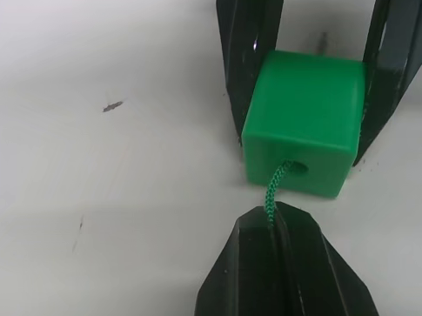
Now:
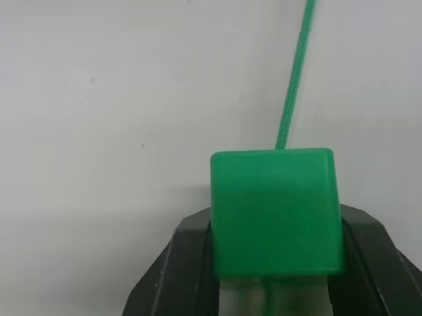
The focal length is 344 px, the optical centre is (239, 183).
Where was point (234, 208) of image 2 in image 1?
moved
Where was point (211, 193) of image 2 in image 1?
moved
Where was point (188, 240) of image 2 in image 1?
on the gripper
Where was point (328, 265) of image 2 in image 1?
moved
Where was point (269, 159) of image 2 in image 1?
moved
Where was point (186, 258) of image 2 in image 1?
on the gripper
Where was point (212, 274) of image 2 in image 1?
on the gripper
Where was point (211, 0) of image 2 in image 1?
out of view
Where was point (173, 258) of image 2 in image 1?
on the gripper
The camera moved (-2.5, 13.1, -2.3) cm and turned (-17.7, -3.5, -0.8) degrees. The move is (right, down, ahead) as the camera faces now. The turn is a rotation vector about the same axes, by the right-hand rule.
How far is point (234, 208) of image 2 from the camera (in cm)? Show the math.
Match in image 1: it moved, so can't triangulate
Depth ≈ 7.4 cm
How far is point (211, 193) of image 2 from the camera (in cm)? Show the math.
Match in image 1: it moved, so can't triangulate
Depth ≈ 7.7 cm
